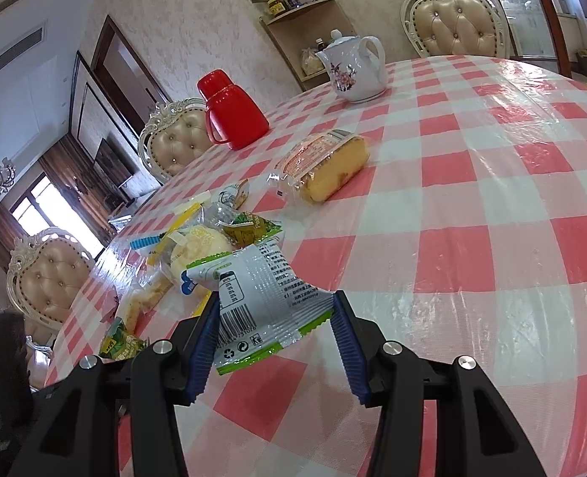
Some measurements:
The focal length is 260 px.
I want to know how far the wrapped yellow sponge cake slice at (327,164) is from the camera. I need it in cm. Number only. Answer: 26
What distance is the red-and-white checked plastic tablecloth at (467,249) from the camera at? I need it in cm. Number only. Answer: 15
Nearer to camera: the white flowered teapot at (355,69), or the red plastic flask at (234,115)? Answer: white flowered teapot
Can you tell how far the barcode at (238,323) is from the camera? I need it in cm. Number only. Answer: 11
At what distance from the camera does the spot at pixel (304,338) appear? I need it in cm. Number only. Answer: 17
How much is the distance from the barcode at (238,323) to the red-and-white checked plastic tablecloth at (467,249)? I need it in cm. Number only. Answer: 15
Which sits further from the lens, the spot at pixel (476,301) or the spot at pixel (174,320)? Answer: spot at pixel (174,320)
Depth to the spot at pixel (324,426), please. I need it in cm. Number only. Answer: 11
